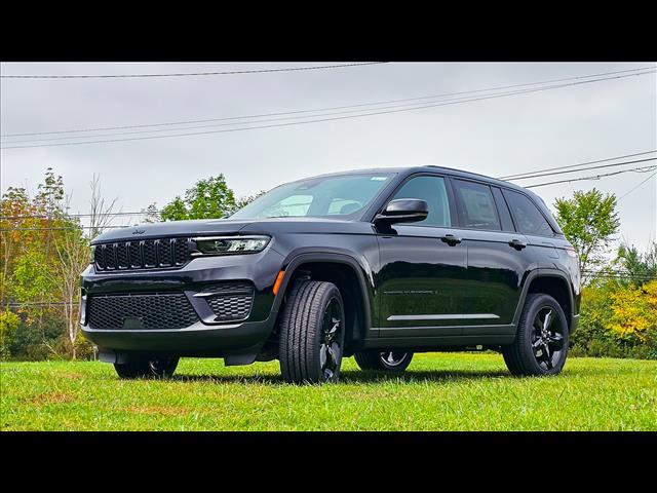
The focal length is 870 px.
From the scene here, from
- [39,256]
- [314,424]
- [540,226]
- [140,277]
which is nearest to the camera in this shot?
[314,424]

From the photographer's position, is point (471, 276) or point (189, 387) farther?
point (471, 276)

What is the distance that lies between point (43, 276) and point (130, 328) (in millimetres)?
35004

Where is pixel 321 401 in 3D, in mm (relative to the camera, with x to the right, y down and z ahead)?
(-45, 1040, 5871)

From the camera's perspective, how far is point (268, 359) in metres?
7.17

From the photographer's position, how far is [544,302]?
31.4 feet

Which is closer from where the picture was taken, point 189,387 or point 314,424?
point 314,424

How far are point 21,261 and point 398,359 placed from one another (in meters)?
33.2

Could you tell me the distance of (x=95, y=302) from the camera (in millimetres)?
7398

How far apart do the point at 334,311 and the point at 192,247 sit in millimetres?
1287

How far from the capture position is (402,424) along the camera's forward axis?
5.00 m

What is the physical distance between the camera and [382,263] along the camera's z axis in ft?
24.6

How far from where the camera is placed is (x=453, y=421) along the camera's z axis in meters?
5.10

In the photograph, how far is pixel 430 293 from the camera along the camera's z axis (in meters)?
7.96

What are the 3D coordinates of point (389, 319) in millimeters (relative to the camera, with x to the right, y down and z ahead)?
(530, 637, 7574)

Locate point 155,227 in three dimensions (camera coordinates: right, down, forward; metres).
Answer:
(-1.41, -0.15, 7.11)

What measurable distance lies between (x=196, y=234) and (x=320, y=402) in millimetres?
1744

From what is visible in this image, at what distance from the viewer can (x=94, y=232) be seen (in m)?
36.5

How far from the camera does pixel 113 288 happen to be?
7.16m

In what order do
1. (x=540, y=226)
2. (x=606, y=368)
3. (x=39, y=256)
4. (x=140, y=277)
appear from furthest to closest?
(x=39, y=256) → (x=606, y=368) → (x=540, y=226) → (x=140, y=277)

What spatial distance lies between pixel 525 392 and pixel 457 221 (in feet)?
7.27

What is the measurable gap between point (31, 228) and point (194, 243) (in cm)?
3722

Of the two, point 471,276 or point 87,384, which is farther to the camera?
point 471,276
